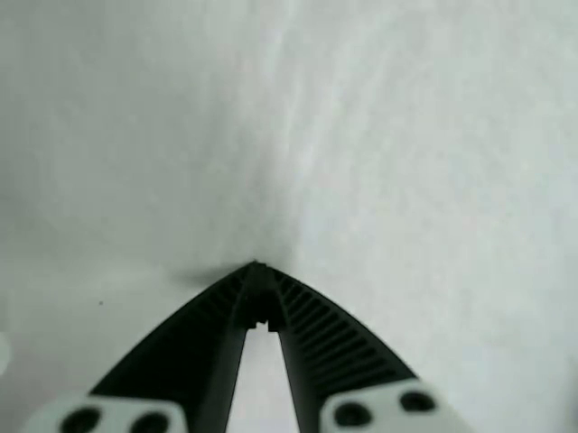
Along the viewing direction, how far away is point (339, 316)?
4.1 inches
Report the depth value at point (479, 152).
5.1 inches
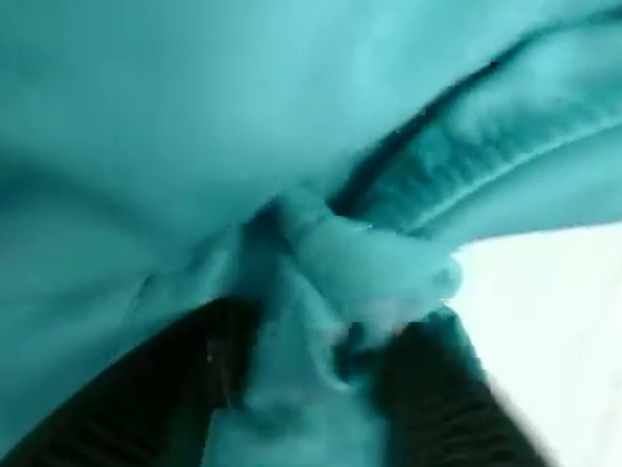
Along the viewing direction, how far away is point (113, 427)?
3.7 inches
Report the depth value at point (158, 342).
4.5 inches
